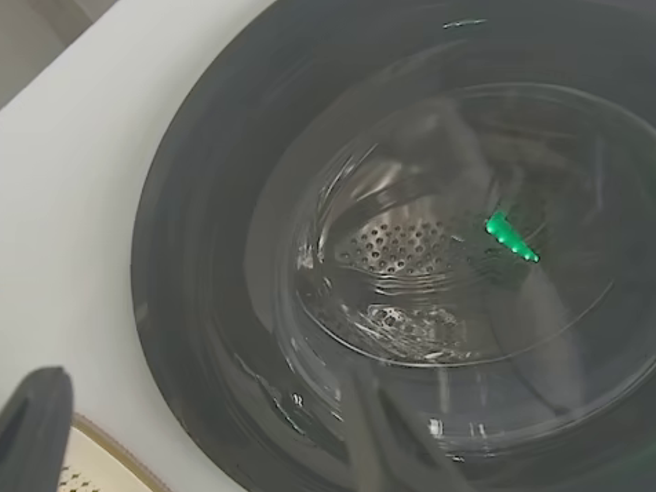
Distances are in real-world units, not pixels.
The spot at pixel (506, 229) and the spot at pixel (44, 239) sit about 0.333 meters from each other.
The distance between the lens and the spot at pixel (494, 59) is 0.413 meters.
The distance from the camera to the spot at pixel (44, 239) comes out to 0.473 meters.
From the lens, the spot at pixel (120, 250) is about 0.478 meters away.
